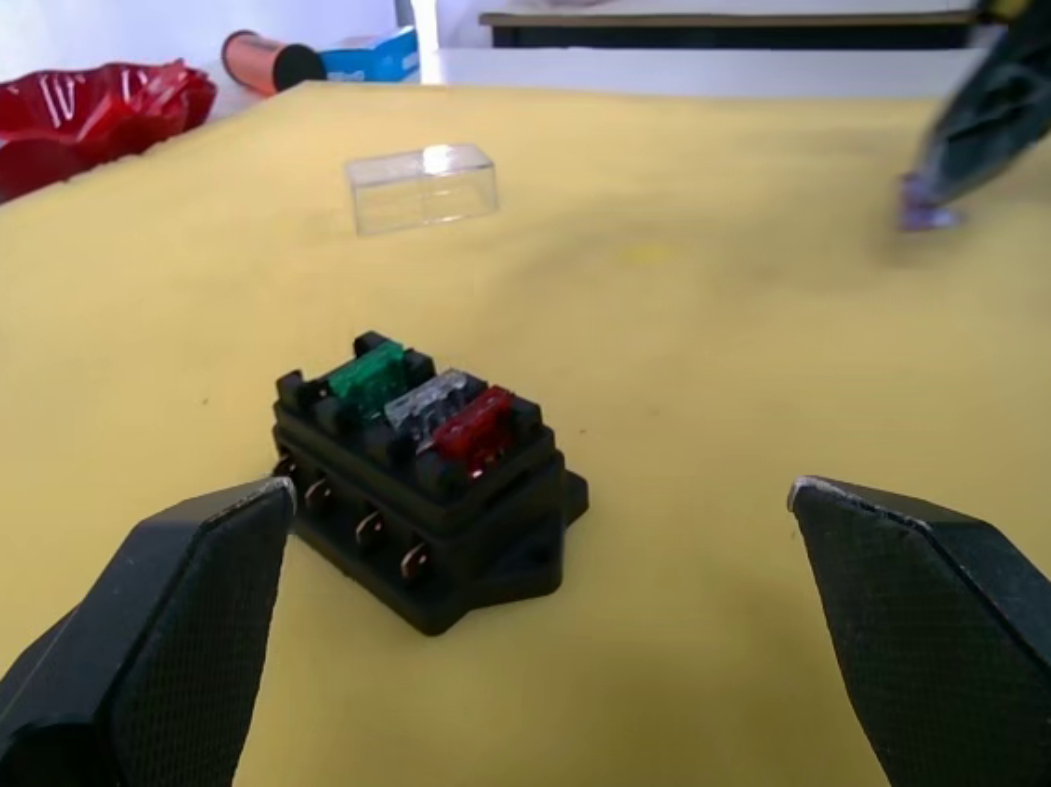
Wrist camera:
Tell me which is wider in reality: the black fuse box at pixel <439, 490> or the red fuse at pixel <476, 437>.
the black fuse box

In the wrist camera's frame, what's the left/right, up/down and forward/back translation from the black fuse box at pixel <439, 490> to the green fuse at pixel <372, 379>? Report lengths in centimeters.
left 1.6 centimetres / up 2.3 centimetres / forward 2.3 centimetres

